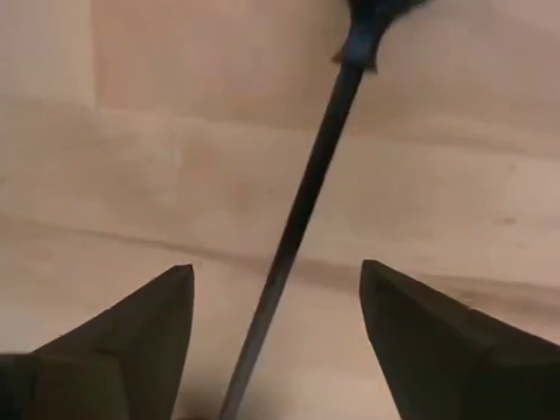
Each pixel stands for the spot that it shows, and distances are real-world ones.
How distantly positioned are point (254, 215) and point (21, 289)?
0.112 metres

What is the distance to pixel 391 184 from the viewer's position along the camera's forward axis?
12.6 cm

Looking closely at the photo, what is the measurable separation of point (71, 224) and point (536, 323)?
0.577 ft

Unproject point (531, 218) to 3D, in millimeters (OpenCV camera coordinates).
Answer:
(80, 3, 128)

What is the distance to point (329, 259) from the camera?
0.138 metres

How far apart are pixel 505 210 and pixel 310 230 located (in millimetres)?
62

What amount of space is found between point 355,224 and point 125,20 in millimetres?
99

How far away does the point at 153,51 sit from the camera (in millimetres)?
114

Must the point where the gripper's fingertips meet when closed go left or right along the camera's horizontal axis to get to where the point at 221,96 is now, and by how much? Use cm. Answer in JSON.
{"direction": "left", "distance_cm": 1.9}

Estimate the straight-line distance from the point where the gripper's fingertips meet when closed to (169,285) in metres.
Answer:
0.036

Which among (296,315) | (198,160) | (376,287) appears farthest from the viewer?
(296,315)

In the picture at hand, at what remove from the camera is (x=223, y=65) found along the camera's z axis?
11.5 centimetres

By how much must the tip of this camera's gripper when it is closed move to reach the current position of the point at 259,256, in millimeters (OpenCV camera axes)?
(-8, -2, 30)

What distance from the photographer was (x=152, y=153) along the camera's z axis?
0.127 m

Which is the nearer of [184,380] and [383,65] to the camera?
[383,65]

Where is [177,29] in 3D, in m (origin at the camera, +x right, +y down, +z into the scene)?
(-0.031, -0.055, 0.112)

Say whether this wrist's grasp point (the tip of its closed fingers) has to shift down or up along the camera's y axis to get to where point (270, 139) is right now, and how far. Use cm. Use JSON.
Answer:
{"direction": "up", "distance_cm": 4.2}

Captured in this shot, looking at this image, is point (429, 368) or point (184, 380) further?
point (184, 380)

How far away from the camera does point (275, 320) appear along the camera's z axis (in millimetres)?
150

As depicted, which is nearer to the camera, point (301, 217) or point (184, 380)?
point (301, 217)

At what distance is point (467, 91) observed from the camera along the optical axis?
0.375 ft

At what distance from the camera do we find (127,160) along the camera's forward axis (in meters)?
0.128

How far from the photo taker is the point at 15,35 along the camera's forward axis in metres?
0.115

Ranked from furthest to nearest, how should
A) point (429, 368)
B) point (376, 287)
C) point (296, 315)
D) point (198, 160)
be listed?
point (296, 315)
point (198, 160)
point (376, 287)
point (429, 368)

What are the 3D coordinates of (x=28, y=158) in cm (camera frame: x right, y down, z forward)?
(-9.3, -1.9, 13.1)

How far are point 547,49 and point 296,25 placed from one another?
0.069 meters

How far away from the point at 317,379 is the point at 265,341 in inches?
1.13
